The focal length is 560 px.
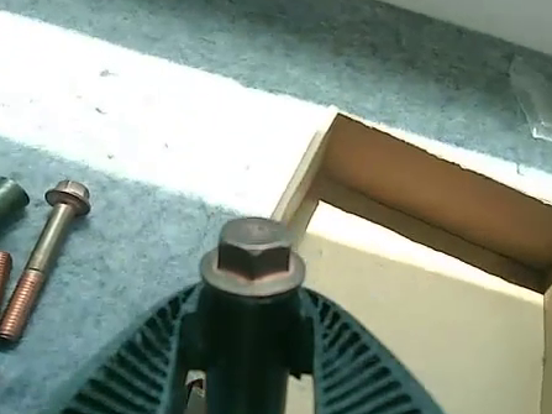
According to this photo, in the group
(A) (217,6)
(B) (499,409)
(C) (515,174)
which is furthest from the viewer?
(A) (217,6)

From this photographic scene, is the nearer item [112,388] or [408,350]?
[112,388]

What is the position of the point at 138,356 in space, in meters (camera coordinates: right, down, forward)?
(-0.024, 0.026, 0.099)

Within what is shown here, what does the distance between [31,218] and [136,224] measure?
0.047m

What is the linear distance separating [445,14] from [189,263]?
1.025 ft

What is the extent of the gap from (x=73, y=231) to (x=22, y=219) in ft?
0.075

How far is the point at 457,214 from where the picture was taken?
0.970 feet

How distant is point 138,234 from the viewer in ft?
0.871

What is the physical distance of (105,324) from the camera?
236mm

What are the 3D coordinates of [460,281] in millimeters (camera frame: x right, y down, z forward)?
(95, 38, 290)

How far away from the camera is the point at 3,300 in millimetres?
232

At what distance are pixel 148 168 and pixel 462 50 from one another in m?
0.271

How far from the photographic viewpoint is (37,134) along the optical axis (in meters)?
0.287

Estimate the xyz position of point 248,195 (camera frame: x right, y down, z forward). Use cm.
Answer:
(-1.4, -0.6, 29.4)

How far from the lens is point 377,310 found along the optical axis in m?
0.268

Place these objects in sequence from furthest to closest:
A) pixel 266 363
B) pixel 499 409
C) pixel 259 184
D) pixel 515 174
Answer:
1. pixel 515 174
2. pixel 259 184
3. pixel 499 409
4. pixel 266 363

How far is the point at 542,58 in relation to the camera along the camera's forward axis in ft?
1.464

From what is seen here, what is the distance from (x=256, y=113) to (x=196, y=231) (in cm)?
9.5

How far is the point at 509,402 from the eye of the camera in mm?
255

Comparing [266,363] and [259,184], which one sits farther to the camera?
[259,184]

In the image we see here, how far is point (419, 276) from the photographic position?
286mm

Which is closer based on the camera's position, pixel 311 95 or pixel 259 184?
pixel 259 184

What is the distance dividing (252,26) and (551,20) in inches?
9.33
